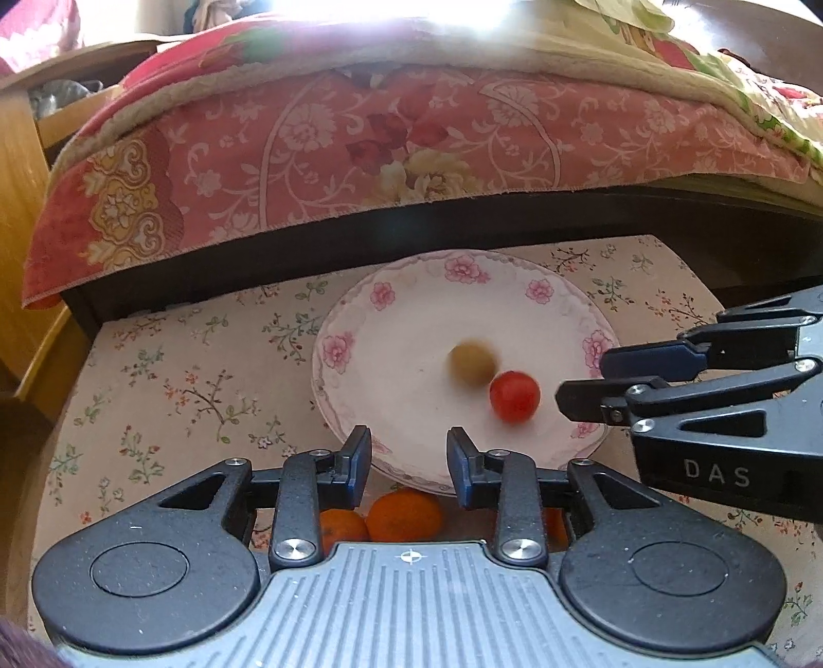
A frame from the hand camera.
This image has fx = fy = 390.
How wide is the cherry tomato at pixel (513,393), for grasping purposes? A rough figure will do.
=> Somewhere near 3 centimetres.
